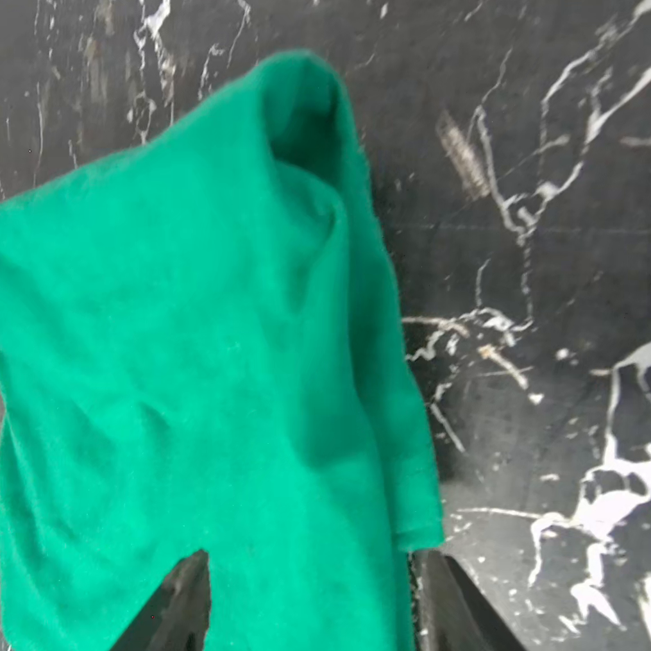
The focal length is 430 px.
(1) How far to the side of the end effector does the green cloth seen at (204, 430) lie? Roughly is fine.
Solution: 0.05 metres to the left
(2) Looking down the gripper's axis, how far ahead of the tips is the green cloth? Roughly is fine.
Solution: 0.07 metres
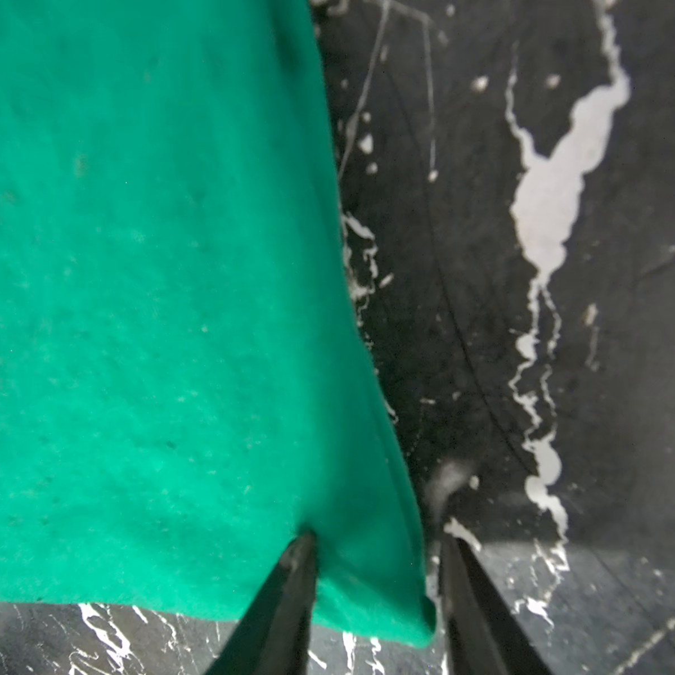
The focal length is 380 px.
(3) How far to the side of the end effector does the green cloth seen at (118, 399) lie? Roughly is fine.
Solution: 0.07 metres to the left
(4) Looking down the gripper's axis, how far ahead of the tips is the green cloth? Roughly is fine.
Solution: 0.02 metres
